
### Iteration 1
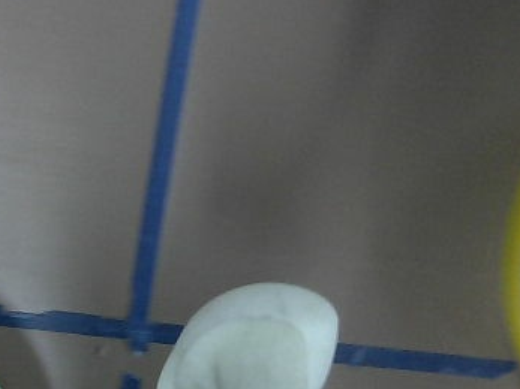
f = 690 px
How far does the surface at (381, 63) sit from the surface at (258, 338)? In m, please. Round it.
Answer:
0.17 m
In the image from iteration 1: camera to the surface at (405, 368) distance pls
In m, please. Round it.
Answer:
0.32 m

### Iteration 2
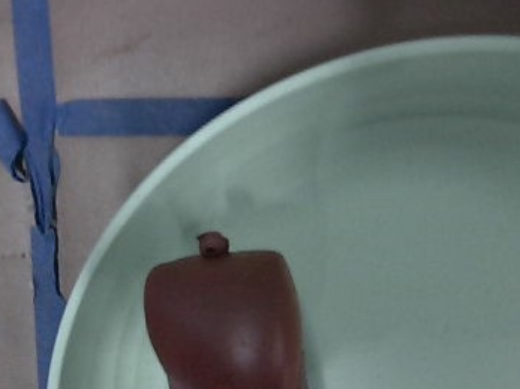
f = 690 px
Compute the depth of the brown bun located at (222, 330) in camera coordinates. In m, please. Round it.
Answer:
0.14 m
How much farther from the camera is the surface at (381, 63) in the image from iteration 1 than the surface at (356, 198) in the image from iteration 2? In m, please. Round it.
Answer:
0.11 m
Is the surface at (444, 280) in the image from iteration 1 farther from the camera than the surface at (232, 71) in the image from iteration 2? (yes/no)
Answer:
Yes
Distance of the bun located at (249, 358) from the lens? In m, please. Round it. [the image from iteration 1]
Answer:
0.16 m
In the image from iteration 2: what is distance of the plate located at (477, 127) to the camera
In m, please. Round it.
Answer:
0.17 m
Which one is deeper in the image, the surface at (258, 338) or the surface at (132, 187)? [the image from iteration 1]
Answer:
The surface at (132, 187)
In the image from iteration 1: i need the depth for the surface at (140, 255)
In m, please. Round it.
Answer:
0.30 m
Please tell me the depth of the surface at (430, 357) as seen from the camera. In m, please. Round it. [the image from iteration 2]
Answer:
0.20 m
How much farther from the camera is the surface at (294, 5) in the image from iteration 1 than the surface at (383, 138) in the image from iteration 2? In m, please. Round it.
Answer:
0.11 m
